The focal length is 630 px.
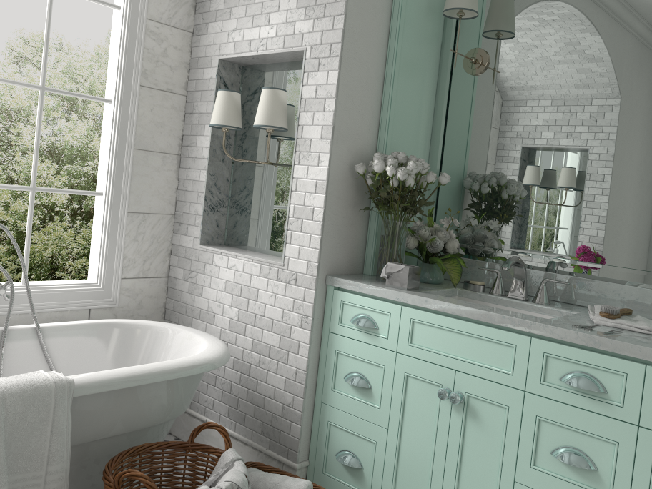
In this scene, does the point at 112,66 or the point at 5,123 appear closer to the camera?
the point at 112,66

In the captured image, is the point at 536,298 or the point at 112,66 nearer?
the point at 536,298

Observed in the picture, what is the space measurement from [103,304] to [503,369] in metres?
2.22

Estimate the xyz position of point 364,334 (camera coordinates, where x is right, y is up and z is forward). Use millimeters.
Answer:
(181, -417, 2989)

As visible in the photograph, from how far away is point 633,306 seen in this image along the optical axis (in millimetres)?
2884

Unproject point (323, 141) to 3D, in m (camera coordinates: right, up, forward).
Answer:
(-0.01, 0.50, 3.07)

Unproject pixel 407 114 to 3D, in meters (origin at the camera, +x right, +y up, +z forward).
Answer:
(0.44, 0.70, 3.38)

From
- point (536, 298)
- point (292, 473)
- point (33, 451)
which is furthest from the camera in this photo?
point (292, 473)

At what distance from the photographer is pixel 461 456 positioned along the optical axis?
8.74ft

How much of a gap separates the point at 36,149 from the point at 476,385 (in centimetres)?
242

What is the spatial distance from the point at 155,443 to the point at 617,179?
2330 millimetres

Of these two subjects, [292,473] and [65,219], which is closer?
[292,473]

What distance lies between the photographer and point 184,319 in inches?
149

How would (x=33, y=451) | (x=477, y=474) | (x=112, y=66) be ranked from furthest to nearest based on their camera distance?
(x=112, y=66) > (x=477, y=474) > (x=33, y=451)

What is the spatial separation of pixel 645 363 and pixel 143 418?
6.38 feet

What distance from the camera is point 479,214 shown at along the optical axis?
3395 mm

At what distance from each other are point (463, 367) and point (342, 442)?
78 cm

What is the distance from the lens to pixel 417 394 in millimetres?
2804

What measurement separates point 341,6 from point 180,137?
4.44 ft

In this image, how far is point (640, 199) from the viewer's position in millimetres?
2873

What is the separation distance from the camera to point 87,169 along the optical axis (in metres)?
8.75

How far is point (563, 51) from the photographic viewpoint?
3097 millimetres

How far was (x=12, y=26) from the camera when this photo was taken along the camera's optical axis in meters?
7.72
